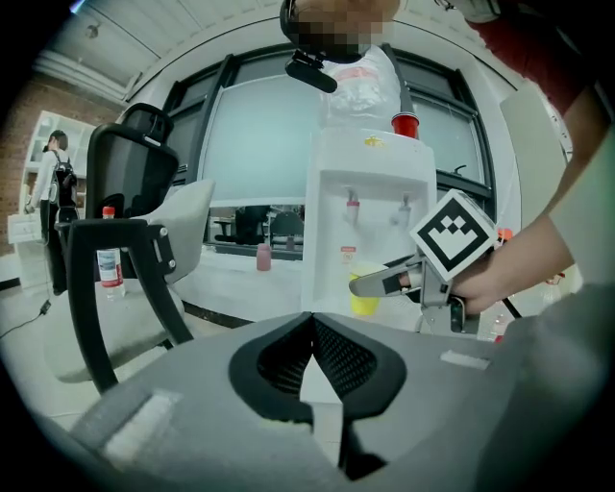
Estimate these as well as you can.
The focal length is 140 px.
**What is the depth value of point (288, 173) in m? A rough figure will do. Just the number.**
0.95

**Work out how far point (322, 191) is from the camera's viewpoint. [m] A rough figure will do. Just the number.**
0.29

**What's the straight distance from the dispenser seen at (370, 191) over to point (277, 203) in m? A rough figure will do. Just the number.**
0.80

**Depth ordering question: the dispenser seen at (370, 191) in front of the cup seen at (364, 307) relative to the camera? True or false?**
false

